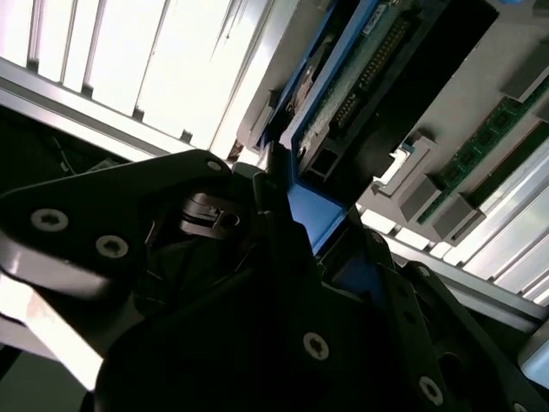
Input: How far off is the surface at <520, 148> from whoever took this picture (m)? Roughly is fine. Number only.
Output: 0.26
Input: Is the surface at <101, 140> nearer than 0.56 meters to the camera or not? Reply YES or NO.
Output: YES.
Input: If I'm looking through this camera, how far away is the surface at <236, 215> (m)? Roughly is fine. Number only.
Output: 0.11
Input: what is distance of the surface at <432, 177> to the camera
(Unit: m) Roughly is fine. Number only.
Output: 0.27
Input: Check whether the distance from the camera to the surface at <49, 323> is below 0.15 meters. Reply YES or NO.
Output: YES.
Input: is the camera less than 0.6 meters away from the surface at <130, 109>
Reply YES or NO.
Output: YES.
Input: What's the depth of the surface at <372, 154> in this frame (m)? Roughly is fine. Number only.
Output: 0.11
